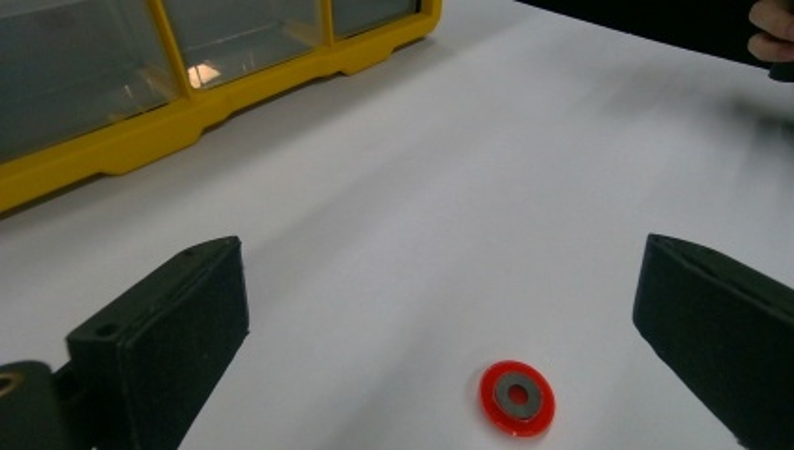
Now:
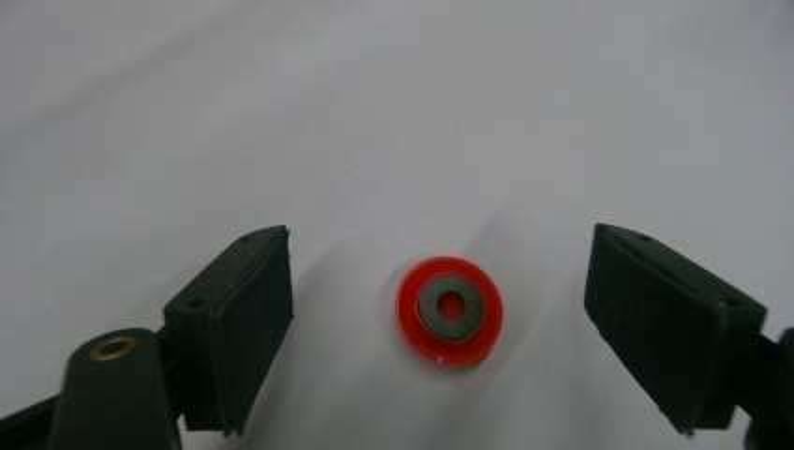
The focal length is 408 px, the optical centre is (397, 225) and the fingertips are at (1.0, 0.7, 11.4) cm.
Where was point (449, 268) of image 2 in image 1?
[516, 369]
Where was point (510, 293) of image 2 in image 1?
[559, 388]
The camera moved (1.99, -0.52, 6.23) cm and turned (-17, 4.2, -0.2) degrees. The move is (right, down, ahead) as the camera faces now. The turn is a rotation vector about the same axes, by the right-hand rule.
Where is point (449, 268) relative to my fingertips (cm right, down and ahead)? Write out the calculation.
Same point in image 1: (516, 369)
Lens distortion: small
With the camera's turn undone = (516, 369) rotated by (17, -4.2, 0.2) degrees = (478, 241)
Parallax in x = 478 - 449 = 29 px
Pixels from centre = 478 - 397 = 81 px
Depth = (focal length * move right - pixels from centre * move ahead) / parallax = (408 * 1.99 - 81 * 6.23) / 29 = (811.92 - 504.63) / 29 = 307.29 / 29 = 10.6 cm
Right of the camera = (x - centre x) * depth / focal length = (449 - 397) * 10.6 / 408 = 1.4 cm
Down from the camera = (y - centre y) * depth / focal length = (268 - 225) * 10.6 / 408 = 1.1 cm
Offset = (right, down, depth) - fingertips = (1.4, 1.1, 10.6) - (1.0, 0.7, 11.4) = (0.4, 0.4, -0.8) cm
Between the fingers? yes
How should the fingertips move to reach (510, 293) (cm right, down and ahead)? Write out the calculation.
Same point in image 1: (559, 388)
Lens distortion: small
With the camera's turn undone = (559, 388) rotated by (17, -4.2, 0.2) degrees = (515, 257)
Parallax in y = 257 - 293 = -36 px
Pixels from centre = 257 - 225 = 32 px
Depth = (focal length * move down - pixels from centre * move ahead) / parallax = (408 * (-0.52) - 32 * 6.23) / (-36) = (-212.16 - 199.36) / (-36) = -411.52 / (-36) = 11.4 cm
Right of the camera = (x - centre x) * depth / focal length = (510 - 397) * 11.4 / 408 = 3.2 cm
Down from the camera = (y - centre y) * depth / focal length = (293 - 225) * 11.4 / 408 = 1.9 cm
Offset = (right, down, depth) - fingertips = (3.2, 1.9, 11.4) - (1.0, 0.7, 11.4) = (2.2, 1.2, 0.0) cm
Between the fingers? maybe
